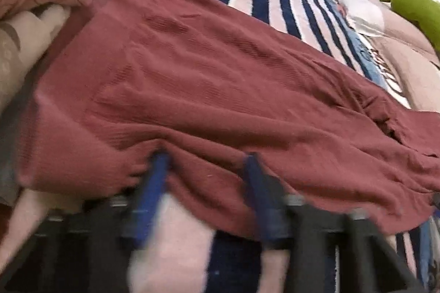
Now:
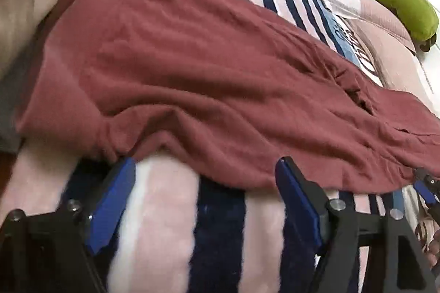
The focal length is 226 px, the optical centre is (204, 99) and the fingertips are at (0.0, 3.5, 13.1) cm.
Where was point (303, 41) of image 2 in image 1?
[329, 70]
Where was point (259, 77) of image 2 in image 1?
[282, 119]
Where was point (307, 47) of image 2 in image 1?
[333, 76]
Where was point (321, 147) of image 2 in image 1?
[348, 192]
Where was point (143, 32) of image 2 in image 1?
[152, 70]
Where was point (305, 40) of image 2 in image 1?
[332, 68]
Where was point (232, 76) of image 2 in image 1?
[253, 119]
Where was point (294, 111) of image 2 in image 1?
[321, 155]
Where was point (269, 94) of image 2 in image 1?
[293, 139]
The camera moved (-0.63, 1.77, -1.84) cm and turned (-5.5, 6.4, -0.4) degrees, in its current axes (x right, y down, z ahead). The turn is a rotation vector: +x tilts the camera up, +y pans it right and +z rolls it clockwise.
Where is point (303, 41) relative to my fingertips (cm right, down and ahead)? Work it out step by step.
Match in image 1: (329, 70)
Lens distortion: too large to triangulate
Depth by eye ≈ 25.1 cm
Right of the camera ≈ 12.1 cm
Down from the camera ≈ -7.1 cm
Offset = (right, down, depth) − fingertips = (12.1, -7.1, 25.1) − (0.0, 3.5, 13.1) = (12.1, -10.6, 12.0) cm
Between the fingers? no
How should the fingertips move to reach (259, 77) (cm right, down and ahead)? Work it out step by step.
Match in image 1: (282, 119)
Lens distortion: too large to triangulate
Depth by eye ≈ 18.0 cm
Right of the camera = (x − centre x) × depth / focal length = (259 − 204) × 18.0 / 226 = 4.4 cm
Down from the camera = (y − centre y) × depth / focal length = (77 − 99) × 18.0 / 226 = -1.8 cm
Offset = (right, down, depth) − fingertips = (4.4, -1.8, 18.0) − (0.0, 3.5, 13.1) = (4.4, -5.3, 4.9) cm
Between the fingers? no
